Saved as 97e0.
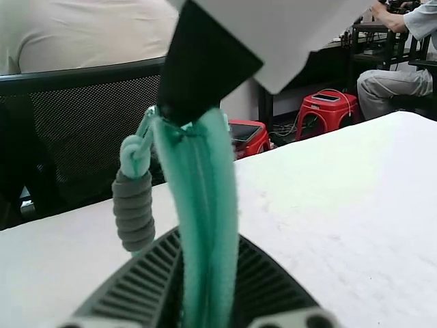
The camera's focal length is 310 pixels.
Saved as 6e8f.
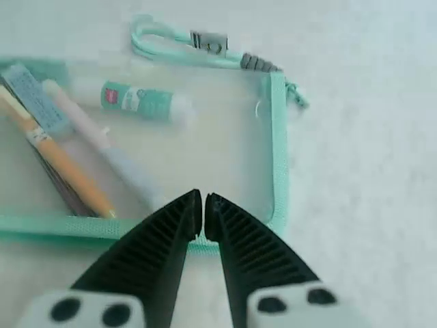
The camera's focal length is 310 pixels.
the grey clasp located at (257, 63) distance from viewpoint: 28.9 cm.
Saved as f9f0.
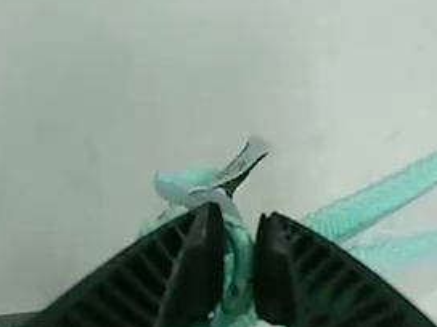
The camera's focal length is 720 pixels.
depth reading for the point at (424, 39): 37.5 cm.
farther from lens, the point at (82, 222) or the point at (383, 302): The point at (82, 222).
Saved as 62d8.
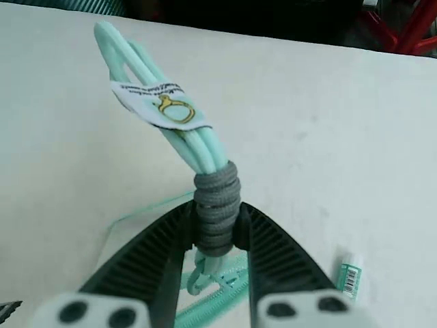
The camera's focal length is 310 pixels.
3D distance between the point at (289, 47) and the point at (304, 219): 24.2 cm.
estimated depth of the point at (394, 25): 113.0 cm.
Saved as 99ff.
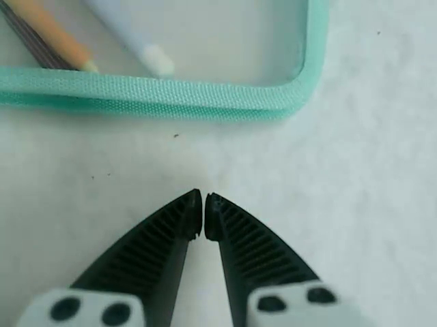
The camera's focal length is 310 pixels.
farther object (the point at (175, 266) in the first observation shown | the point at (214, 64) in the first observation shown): The point at (175, 266) in the first observation shown.
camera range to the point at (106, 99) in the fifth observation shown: 14.7 cm.
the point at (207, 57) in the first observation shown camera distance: 8.1 cm.
